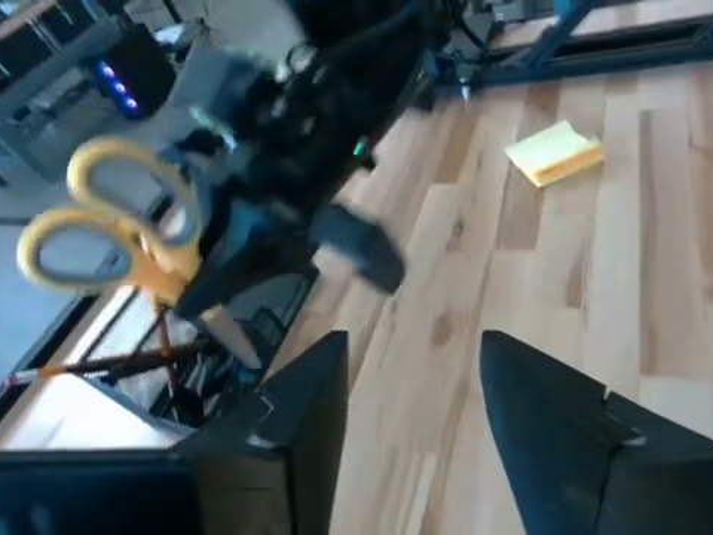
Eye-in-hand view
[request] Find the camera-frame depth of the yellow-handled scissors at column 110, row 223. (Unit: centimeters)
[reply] Around 25.5cm
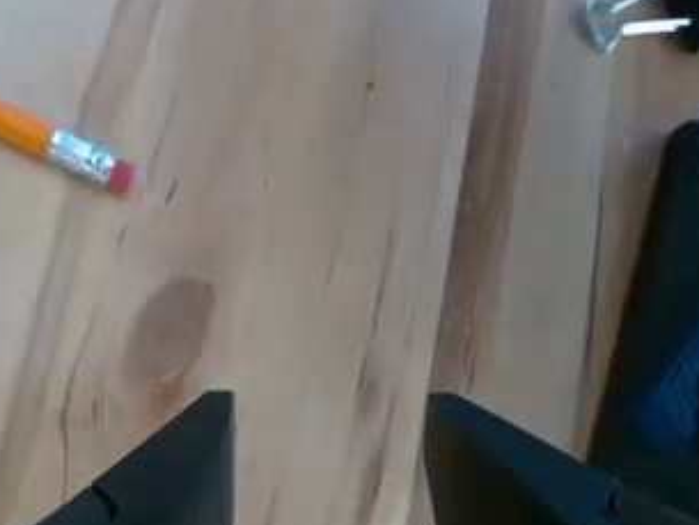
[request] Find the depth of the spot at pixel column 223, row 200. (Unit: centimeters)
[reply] Around 17.6cm
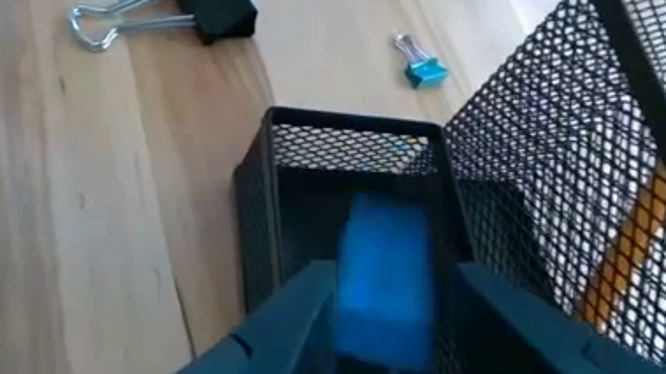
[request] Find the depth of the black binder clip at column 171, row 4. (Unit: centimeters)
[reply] Around 19.4cm
